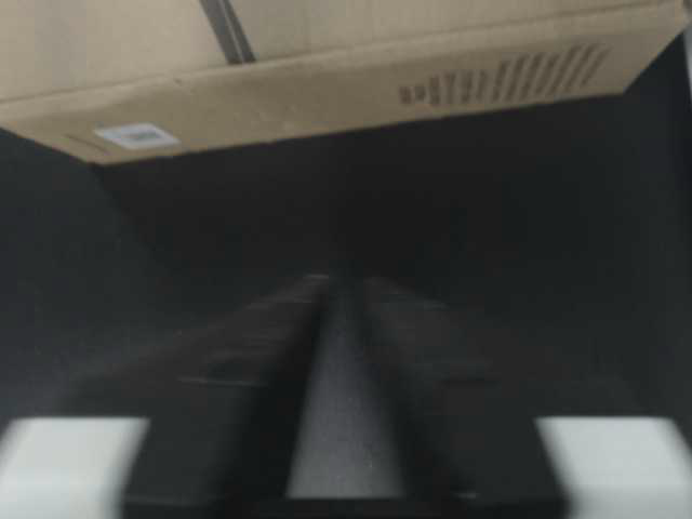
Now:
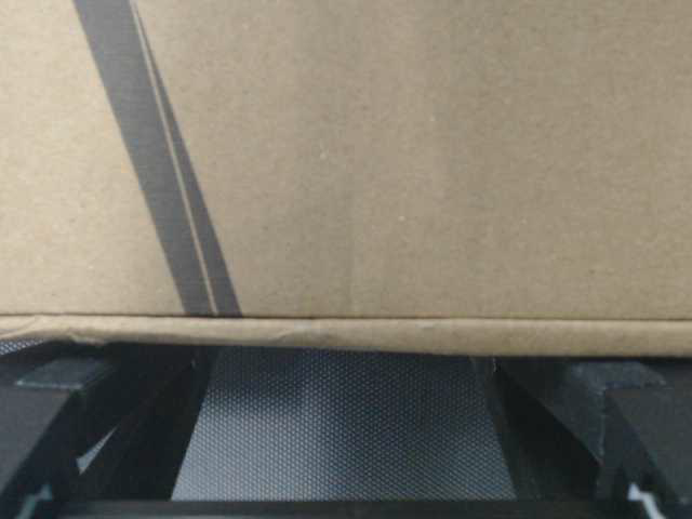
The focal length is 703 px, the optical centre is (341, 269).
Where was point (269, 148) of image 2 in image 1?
out of view
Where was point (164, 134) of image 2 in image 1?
out of view
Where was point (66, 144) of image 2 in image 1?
out of view
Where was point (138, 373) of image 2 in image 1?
on the gripper
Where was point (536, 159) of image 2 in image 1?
out of view
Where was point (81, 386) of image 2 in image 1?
on the gripper
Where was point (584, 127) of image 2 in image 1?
out of view
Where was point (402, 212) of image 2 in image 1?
out of view
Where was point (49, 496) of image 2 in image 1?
on the gripper
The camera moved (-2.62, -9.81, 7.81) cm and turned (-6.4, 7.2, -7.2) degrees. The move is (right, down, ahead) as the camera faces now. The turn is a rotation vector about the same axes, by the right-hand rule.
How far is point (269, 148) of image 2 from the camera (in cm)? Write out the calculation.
In image 1: out of view, so can't triangulate
Depth by eye ≈ 8.3 cm
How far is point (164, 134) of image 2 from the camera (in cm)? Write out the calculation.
In image 1: out of view, so can't triangulate
Depth by eye ≈ 8.3 cm
